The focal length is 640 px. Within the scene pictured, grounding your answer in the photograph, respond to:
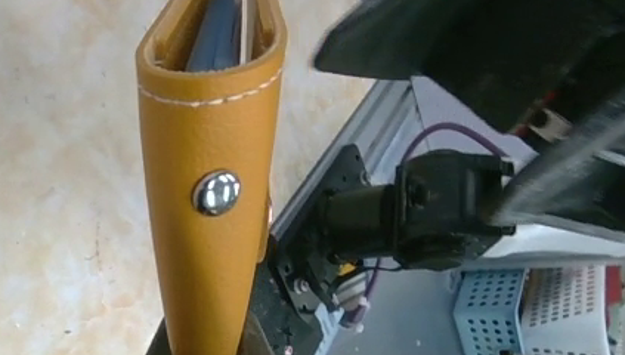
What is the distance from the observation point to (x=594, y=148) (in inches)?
7.06

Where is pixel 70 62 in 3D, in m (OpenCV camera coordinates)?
(-0.134, -0.064, 0.345)

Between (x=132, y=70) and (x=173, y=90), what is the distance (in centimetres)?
33.1

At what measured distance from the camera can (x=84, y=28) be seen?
1.179 ft

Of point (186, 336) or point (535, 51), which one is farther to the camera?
point (535, 51)

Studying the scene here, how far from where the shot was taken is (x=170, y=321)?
0.312 ft

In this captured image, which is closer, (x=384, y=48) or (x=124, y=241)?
(x=384, y=48)

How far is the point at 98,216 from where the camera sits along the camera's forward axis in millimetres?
349

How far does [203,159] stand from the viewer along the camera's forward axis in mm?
81

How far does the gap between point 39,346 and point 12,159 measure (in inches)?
3.78

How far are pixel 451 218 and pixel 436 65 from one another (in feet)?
0.835

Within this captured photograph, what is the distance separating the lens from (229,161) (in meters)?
0.083

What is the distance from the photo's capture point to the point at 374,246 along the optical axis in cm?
54.3

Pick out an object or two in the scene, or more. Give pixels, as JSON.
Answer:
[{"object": "card", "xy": [220, 30]}]

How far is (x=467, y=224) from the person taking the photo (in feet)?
1.607

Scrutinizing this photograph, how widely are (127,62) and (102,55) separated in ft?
0.068

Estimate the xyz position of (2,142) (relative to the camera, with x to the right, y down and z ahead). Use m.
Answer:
(-0.153, -0.018, 0.299)
